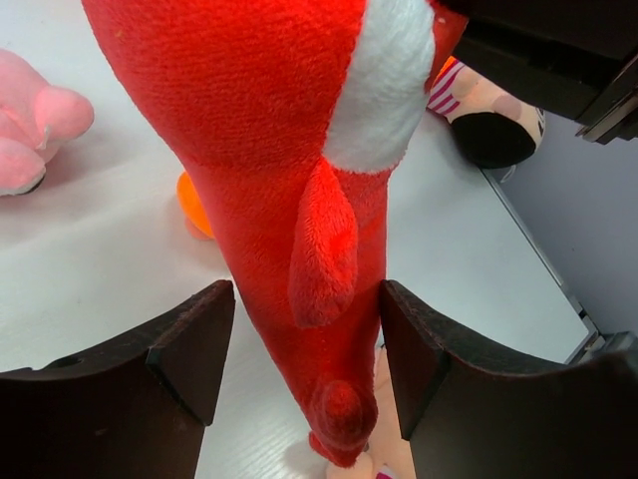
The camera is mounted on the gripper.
Q: Determine whether the surface at (102, 292) is positioned farther from the camera than the surface at (559, 293).
a. No b. Yes
A: a. No
Q: Which object, the surface at (113, 402) or the surface at (475, 60), has more distance to the camera?
a. the surface at (113, 402) b. the surface at (475, 60)
A: b. the surface at (475, 60)
Q: quick q: the surface at (345, 191) farther from cam than the surface at (247, 20)?
a. Yes b. No
A: a. Yes
Q: What depth does the camera see the surface at (618, 119) at?
a. 11.2 centimetres b. 6.5 centimetres
A: a. 11.2 centimetres
Q: How far off is the surface at (475, 60) from the surface at (618, 119)?
a. 4.5 centimetres b. 7.6 centimetres c. 2.7 centimetres d. 12.7 centimetres
A: a. 4.5 centimetres
